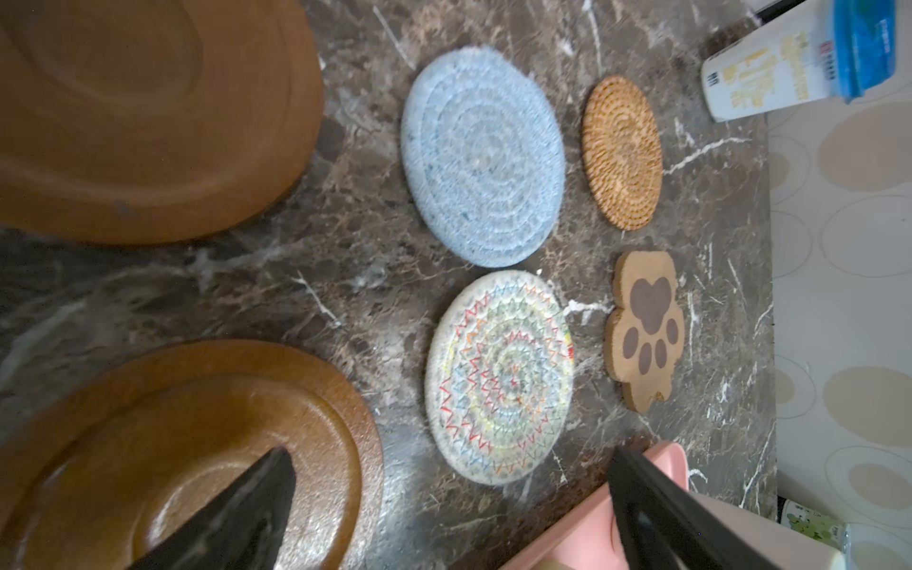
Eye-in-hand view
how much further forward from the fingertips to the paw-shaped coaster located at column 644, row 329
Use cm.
14.8 cm
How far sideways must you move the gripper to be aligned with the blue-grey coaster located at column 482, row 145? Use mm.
right by 16 mm
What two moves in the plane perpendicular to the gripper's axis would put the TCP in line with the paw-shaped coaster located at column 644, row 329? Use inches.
right by 6.0 in / down by 2.2 in
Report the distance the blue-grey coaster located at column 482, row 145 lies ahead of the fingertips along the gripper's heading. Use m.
0.113 m
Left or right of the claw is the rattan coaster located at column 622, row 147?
right
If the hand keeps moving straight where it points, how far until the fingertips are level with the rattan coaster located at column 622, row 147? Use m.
0.194 m
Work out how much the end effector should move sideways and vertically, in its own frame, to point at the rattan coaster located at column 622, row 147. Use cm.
right by 12.8 cm / up by 6.6 cm
